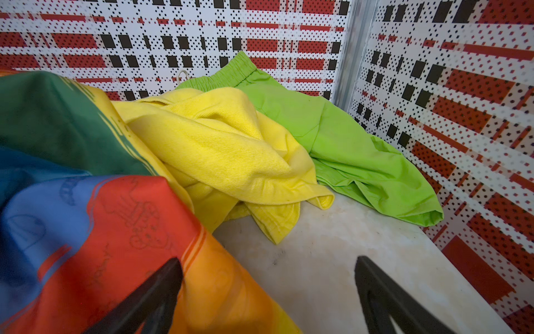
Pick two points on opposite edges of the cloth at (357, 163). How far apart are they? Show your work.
True size ≈ 44.0 cm
Edge pixels: (218, 71), (441, 219)
Apparent size = √((441 - 218)² + (219 - 71)²) = 268 px
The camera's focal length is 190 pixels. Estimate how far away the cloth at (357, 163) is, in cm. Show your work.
Distance from the camera = focal length · true size / apparent size = 190 · 44.0 / 268 = 31.2 cm
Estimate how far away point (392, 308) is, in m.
0.066
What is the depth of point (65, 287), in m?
0.083
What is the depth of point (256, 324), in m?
0.090
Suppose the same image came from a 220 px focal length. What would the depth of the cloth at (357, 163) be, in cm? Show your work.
Distance from the camera = focal length · true size / apparent size = 220 · 44.0 / 268 = 36.1 cm
